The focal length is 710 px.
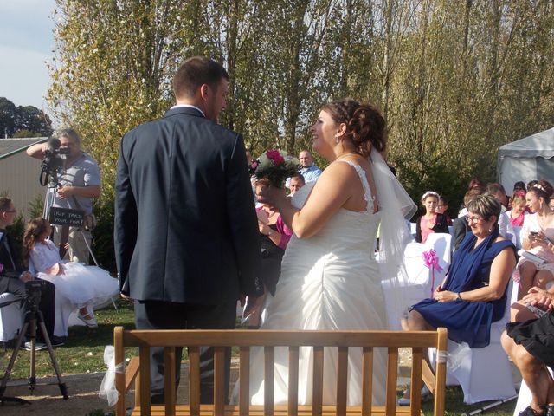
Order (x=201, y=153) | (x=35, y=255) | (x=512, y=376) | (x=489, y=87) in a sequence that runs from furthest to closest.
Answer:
(x=489, y=87)
(x=35, y=255)
(x=512, y=376)
(x=201, y=153)

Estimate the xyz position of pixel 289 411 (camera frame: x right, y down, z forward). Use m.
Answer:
(0.05, 0.77, 2.69)

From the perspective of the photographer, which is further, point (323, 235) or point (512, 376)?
point (512, 376)

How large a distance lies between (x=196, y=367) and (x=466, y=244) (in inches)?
133

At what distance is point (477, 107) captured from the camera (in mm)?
22672

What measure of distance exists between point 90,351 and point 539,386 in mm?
4418

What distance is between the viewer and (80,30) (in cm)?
1421

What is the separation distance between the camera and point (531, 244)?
5.85 m

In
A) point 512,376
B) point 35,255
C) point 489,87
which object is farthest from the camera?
point 489,87

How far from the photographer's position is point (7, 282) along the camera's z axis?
21.1ft

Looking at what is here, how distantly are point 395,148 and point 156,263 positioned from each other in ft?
60.6

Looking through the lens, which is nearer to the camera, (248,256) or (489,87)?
(248,256)

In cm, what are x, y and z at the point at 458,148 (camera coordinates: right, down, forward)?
(566, -185, 2214)

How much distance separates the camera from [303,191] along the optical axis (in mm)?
3814

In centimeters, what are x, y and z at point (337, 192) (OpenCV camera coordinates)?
(30, -8, 352)

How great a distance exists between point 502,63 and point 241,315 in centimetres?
1755

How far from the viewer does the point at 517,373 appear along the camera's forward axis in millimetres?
5918

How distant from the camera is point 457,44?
22609 mm

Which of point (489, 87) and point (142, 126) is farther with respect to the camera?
point (489, 87)

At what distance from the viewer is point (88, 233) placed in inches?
352

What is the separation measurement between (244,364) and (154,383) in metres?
0.81

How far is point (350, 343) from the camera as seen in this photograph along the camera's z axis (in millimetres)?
2549

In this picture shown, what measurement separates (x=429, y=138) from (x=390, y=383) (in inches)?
764
